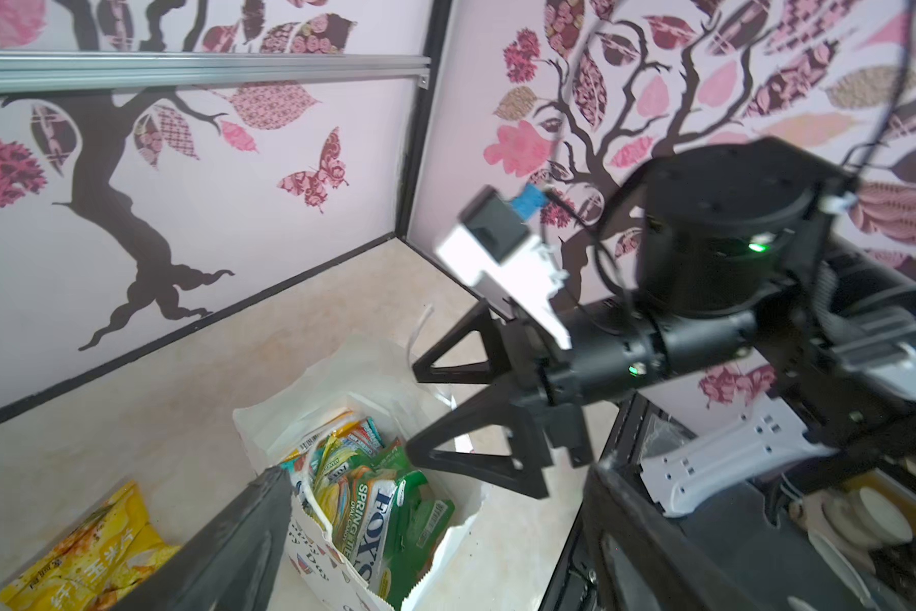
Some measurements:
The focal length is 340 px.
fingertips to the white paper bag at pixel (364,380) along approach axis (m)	0.30
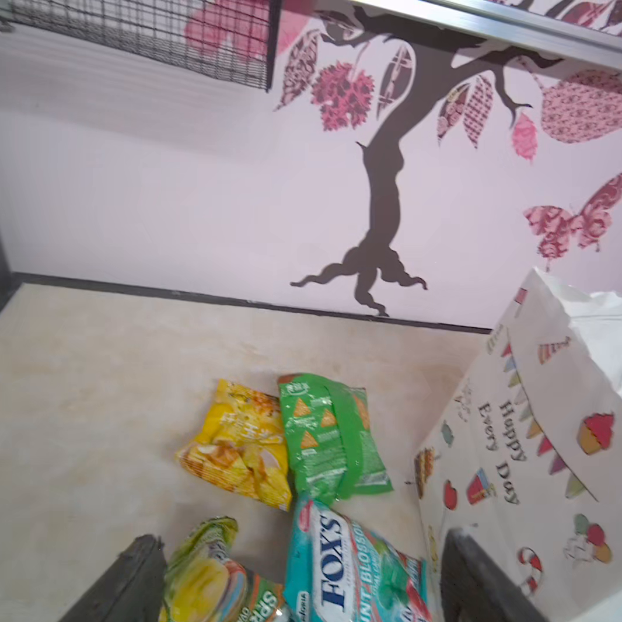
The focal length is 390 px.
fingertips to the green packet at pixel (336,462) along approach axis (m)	0.25
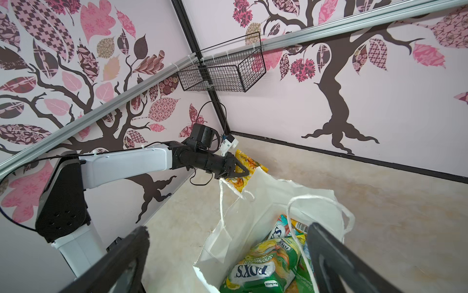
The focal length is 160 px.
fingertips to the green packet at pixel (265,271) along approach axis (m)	0.09
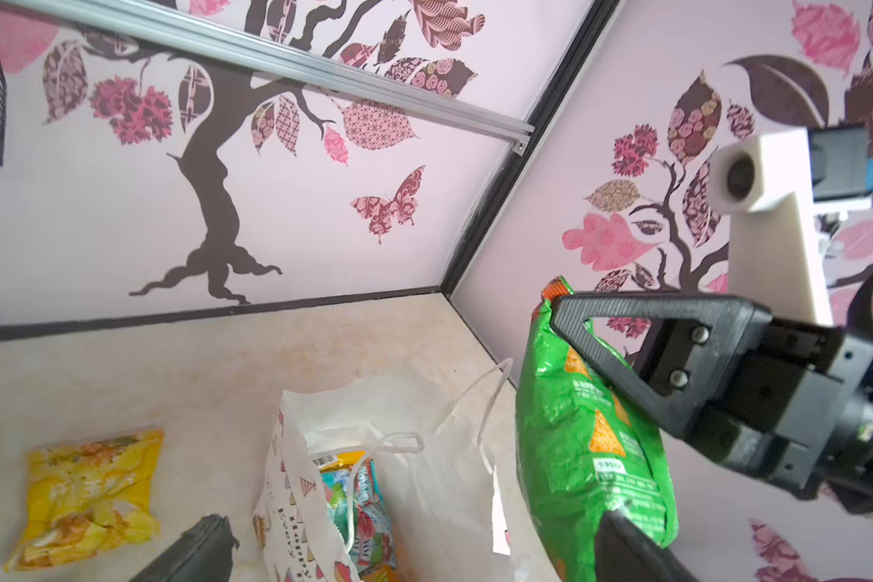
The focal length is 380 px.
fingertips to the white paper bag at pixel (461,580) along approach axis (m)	0.18
